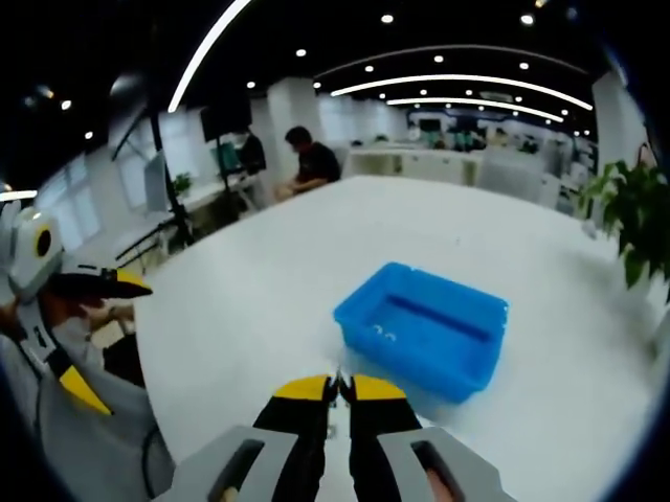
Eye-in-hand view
The camera's distance to the point at <363, 301> comes out to 27 centimetres.
From the camera's viewpoint, the closer of the point at <344, 161> and the point at <397, 290> is the point at <397, 290>.
The depth of the point at <334, 176> is 191 centimetres.
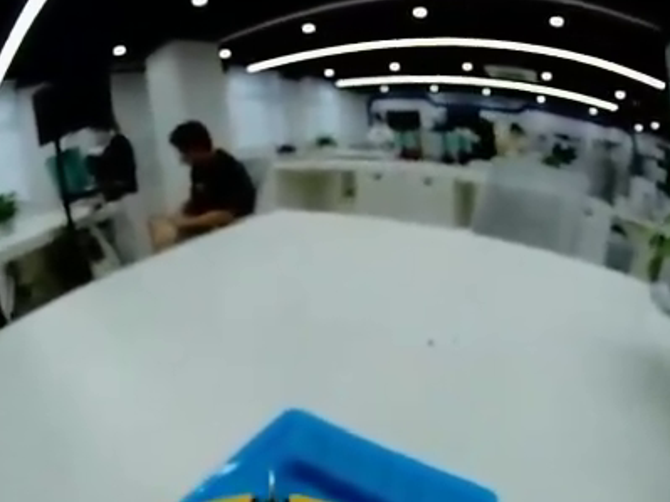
The camera's distance to the point at <439, 202> comes out to 244 centimetres.
From the camera's viewpoint, the closer of the point at <143, 59> and the point at <148, 449> is the point at <148, 449>.
The depth of the point at <54, 286> is 180 centimetres.
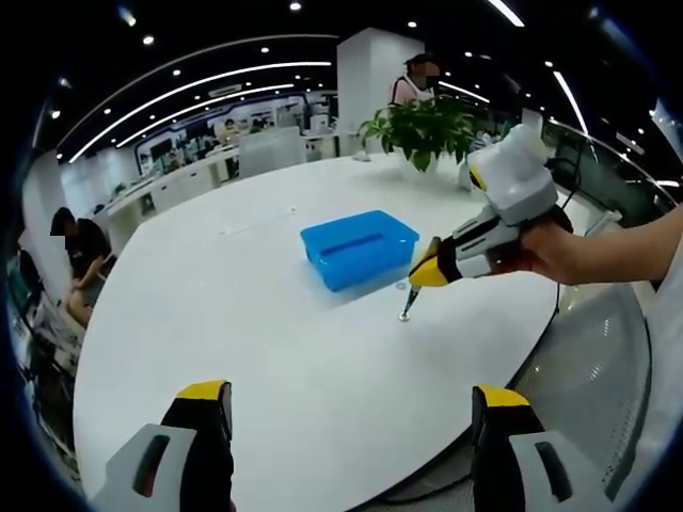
The camera's distance to the point at <281, 102> comes out to 392 centimetres.
From the camera's viewpoint, the closer of the point at <285, 410> and the point at <247, 179> is the point at <285, 410>.
The depth of the point at <264, 373> is 24 centimetres.
